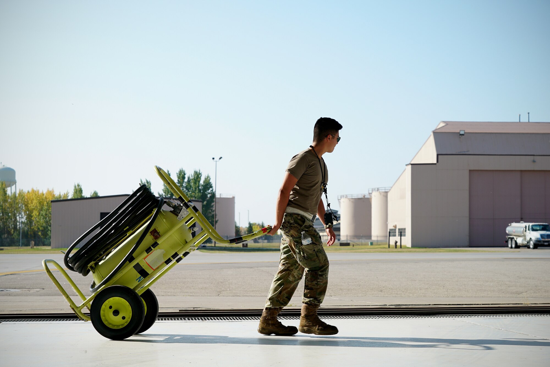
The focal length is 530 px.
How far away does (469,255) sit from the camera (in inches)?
1024

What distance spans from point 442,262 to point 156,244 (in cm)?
1677

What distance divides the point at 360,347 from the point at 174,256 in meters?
1.81

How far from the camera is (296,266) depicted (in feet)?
16.2

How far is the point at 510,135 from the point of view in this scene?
53938 millimetres

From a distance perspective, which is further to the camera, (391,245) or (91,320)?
(391,245)

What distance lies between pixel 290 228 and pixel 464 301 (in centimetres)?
399

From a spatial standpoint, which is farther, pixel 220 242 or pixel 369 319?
pixel 369 319

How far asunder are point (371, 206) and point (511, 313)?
74.2 m

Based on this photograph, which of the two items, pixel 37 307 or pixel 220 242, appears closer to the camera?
pixel 220 242

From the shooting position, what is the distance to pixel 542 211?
5059 cm

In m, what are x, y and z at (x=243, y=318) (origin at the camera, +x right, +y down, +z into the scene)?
(-0.36, 1.55, 6.03)

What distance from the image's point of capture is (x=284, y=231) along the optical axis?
189 inches

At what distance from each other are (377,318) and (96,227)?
3291 millimetres

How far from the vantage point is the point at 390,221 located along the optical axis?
208 feet

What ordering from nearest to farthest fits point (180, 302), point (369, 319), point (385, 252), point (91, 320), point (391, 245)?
point (91, 320)
point (369, 319)
point (180, 302)
point (385, 252)
point (391, 245)

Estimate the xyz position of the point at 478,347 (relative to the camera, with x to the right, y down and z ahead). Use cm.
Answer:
(166, 133, 429)

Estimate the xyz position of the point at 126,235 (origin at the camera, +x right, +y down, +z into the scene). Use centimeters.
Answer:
(-137, 48, 486)

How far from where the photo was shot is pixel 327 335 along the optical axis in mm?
4848

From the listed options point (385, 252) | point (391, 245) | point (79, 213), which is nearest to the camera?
point (385, 252)

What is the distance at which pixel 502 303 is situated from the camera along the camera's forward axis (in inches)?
281

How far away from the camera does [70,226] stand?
4538cm

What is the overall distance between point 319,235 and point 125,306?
1807 millimetres
